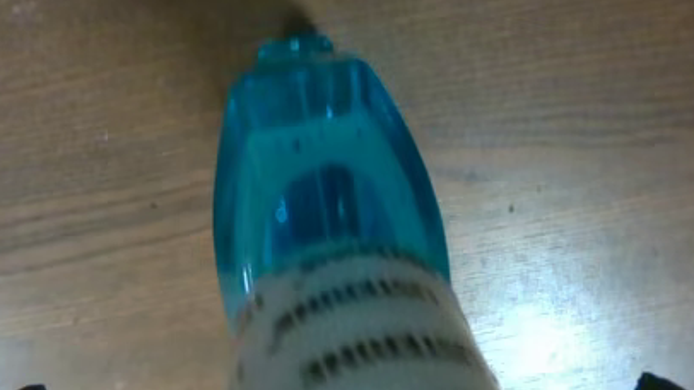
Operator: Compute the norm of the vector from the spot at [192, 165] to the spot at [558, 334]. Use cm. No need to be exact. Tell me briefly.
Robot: My estimate is 18 cm.
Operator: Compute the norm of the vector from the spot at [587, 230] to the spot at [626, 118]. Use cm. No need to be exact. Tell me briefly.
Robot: My estimate is 5 cm.
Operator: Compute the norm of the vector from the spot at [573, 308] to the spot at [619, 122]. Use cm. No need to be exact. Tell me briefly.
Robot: My estimate is 8 cm.
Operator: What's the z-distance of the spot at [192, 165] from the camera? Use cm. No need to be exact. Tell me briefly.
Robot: Maybe 21 cm.
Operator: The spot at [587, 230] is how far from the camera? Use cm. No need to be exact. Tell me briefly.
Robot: I'd say 24 cm.
